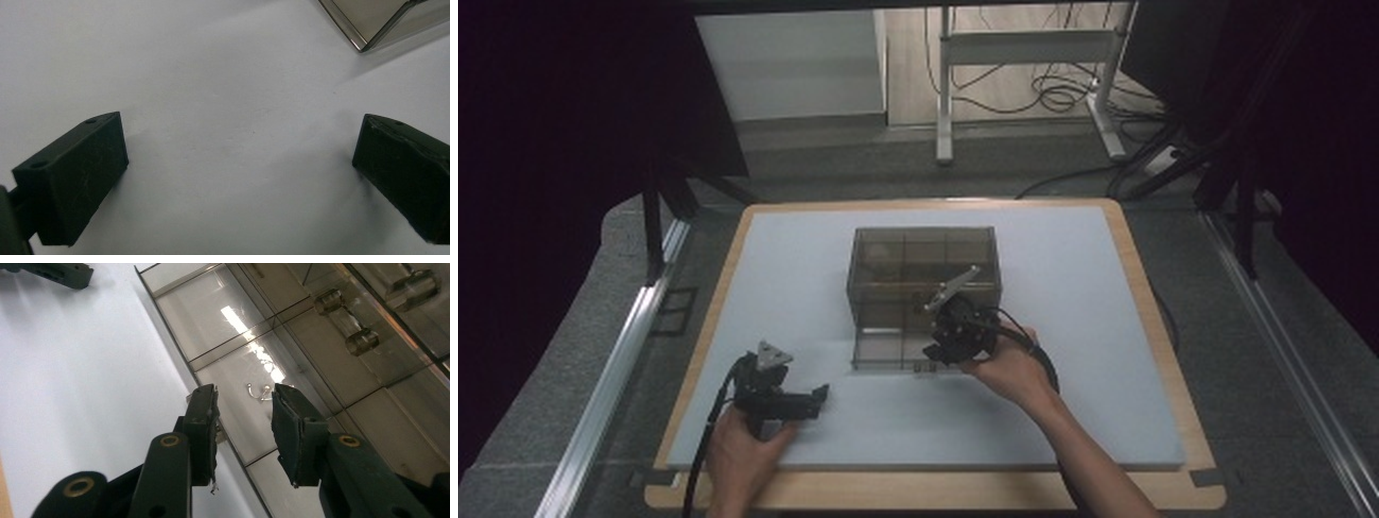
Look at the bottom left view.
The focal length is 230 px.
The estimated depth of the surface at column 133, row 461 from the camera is 15 centimeters.
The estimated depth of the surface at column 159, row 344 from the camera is 17 centimeters.
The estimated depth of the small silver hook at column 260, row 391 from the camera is 15 centimeters.
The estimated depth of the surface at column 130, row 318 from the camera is 18 centimeters.
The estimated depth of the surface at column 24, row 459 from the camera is 15 centimeters.
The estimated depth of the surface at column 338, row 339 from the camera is 16 centimeters.
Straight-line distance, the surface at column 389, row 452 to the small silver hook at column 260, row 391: 9 centimeters.
